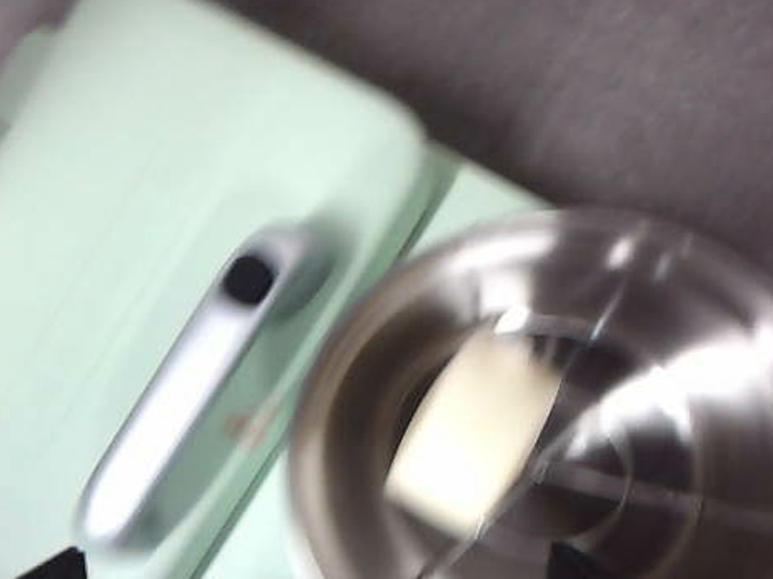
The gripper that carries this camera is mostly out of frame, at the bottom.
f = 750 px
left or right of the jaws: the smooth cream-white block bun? right
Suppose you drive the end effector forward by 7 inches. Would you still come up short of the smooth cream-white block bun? no
